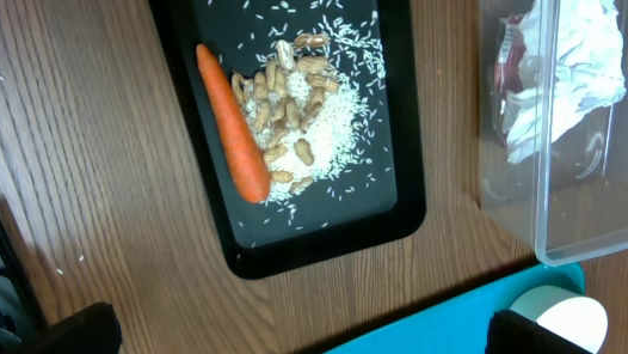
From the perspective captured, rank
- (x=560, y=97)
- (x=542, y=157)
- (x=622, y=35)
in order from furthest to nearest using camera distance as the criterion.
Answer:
(x=622, y=35) → (x=560, y=97) → (x=542, y=157)

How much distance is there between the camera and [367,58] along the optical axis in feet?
1.119

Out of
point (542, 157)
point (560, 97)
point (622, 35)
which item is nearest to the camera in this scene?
point (542, 157)

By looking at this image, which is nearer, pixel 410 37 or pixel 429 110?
pixel 410 37

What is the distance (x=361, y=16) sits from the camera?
33.0 cm

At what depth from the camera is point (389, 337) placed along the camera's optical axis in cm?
44.5

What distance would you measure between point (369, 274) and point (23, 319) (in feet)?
1.052

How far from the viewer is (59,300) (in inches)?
13.56

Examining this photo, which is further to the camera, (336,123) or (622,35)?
(622,35)

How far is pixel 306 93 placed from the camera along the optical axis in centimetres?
32.6

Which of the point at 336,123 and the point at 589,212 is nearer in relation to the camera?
the point at 336,123

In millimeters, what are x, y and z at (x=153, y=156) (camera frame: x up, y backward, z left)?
(18, -327, 137)

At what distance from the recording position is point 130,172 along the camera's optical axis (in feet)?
1.073

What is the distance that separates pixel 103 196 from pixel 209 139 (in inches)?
4.12

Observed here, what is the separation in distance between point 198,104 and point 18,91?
0.134 meters

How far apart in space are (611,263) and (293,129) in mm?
463

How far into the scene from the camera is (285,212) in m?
0.369

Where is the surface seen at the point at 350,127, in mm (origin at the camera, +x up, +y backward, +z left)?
(45, -355, -33)

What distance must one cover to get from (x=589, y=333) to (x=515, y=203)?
221mm

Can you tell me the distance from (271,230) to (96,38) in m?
0.215

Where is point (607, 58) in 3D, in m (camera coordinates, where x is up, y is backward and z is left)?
(0.114, -0.379, -0.282)

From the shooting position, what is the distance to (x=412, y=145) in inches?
14.43

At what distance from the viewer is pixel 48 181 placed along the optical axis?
31.3cm
